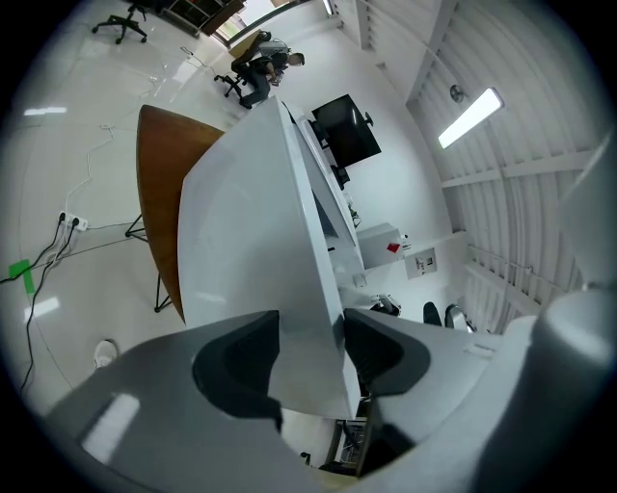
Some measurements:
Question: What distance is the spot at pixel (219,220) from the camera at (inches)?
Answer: It's roughly 4.7 inches from the lens.

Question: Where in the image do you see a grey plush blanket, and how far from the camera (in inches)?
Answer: I can't answer that: there isn't a grey plush blanket in the photo.

